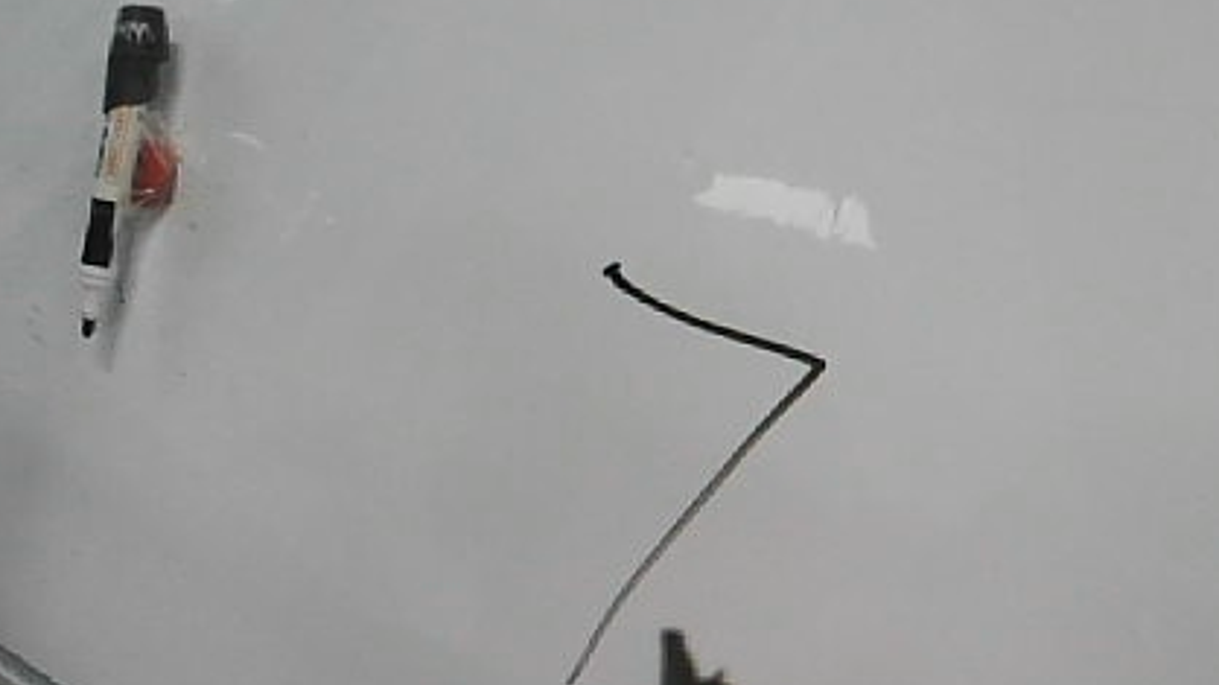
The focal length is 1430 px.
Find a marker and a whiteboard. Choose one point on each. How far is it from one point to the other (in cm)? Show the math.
Marker: pixel (138, 48), depth ≈ 60.3 cm
Whiteboard: pixel (1115, 100), depth ≈ 39.4 cm
Gap in the image plane ≈ 34.6 cm
Depth gap = 60.3 - 39.4 = 20.9 cm
Straight-line distance = sqrt(gap in the image plane^2 + depth gap^2) = sqrt(34.6^2 + 20.9^2) = 40.4 cm
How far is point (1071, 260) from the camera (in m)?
0.399
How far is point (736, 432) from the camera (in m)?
0.458
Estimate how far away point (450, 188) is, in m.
0.531
